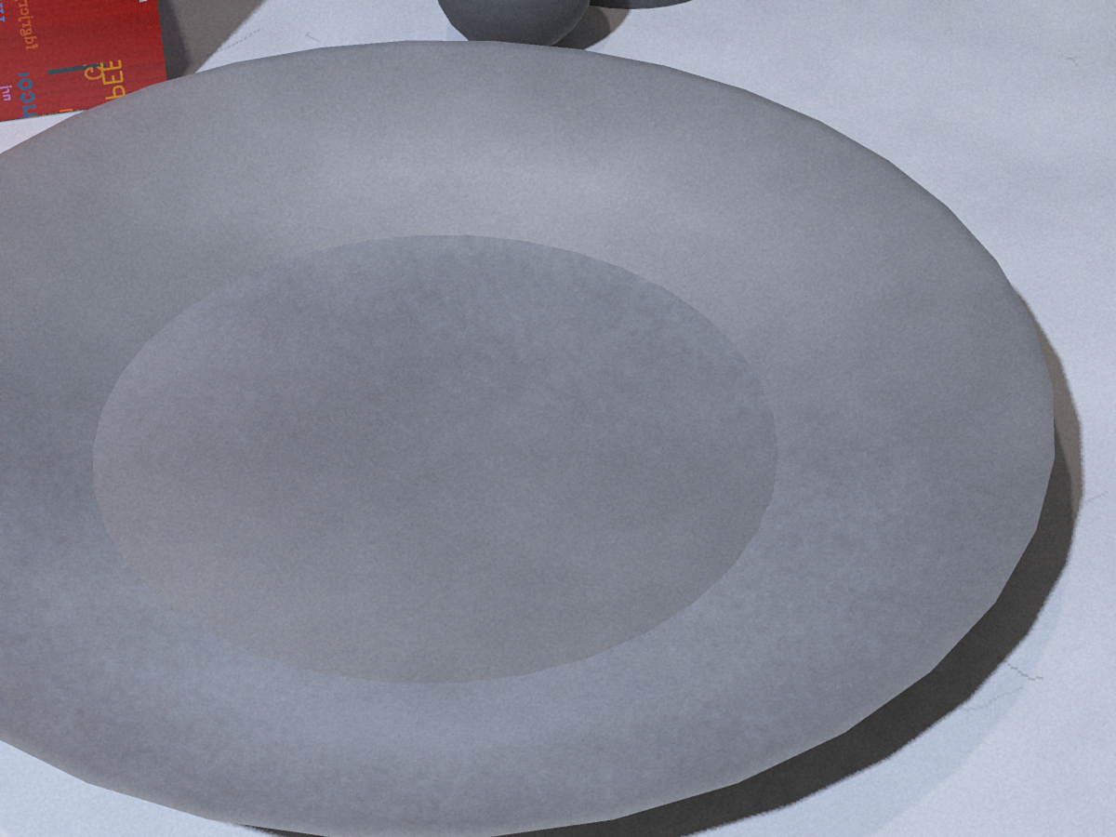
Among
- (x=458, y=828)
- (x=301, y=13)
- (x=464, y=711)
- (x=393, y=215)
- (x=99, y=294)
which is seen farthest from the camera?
(x=301, y=13)

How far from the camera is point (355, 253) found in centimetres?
44.8

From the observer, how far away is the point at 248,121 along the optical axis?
462mm

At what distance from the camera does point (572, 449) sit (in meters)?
0.400

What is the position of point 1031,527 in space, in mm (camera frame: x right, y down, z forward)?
(81, 19, 357)

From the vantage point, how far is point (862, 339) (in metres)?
0.415

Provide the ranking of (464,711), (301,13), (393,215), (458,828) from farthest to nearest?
(301,13), (393,215), (464,711), (458,828)

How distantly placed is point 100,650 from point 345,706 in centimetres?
4.2

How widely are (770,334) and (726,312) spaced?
0.012 metres

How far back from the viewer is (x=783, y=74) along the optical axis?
1.689 ft

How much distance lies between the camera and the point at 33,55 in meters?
0.484

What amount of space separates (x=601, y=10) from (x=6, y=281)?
0.611 feet

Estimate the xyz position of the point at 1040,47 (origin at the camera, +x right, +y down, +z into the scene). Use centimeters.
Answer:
(12.1, -9.3, 52.7)

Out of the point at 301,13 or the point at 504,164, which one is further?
the point at 301,13

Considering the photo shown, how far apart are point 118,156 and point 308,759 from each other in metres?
0.173

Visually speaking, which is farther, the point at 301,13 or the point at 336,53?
the point at 301,13

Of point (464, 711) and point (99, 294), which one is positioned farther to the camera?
point (99, 294)

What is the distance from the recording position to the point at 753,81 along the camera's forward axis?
1.681 ft

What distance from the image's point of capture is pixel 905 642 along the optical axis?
339 mm

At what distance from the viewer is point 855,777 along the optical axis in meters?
0.345

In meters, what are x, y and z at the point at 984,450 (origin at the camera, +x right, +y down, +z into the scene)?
(0.077, 0.006, 0.378)

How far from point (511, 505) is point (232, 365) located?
0.228ft

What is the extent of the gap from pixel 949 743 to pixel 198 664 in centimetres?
12.7
